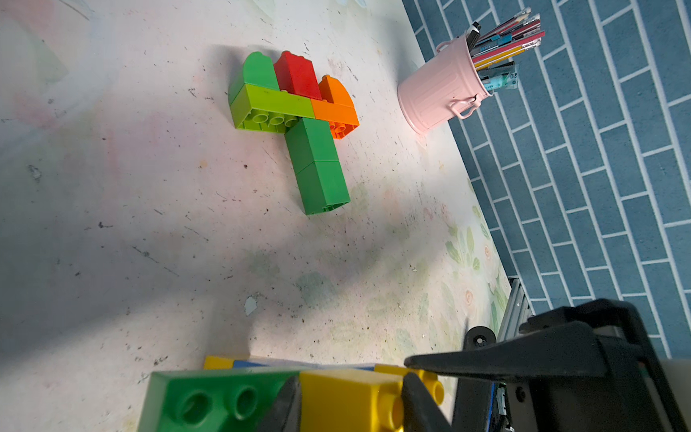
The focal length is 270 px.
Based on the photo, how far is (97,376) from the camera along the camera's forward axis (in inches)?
5.56

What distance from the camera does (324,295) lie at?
0.25 metres

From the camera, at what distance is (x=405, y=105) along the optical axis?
0.44 metres

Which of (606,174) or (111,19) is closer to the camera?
(111,19)

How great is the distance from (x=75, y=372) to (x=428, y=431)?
0.18m

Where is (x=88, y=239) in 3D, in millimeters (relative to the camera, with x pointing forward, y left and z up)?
(153, 144, -13)

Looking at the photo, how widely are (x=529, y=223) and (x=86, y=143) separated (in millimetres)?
734

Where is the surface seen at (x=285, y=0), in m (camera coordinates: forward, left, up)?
(0.317, 0.068, 0.229)

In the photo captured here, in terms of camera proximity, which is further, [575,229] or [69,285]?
[575,229]

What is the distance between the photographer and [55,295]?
0.458 feet

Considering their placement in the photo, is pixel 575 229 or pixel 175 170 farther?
pixel 575 229

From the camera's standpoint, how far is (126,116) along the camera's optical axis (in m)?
0.18

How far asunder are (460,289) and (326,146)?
0.33 meters

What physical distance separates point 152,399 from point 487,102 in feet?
2.27

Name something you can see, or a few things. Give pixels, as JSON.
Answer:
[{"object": "green brick", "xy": [208, 404]}]

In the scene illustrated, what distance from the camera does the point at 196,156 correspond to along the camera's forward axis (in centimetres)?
20.5

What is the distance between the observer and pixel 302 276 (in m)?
0.24

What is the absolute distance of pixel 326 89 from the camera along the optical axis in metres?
0.28
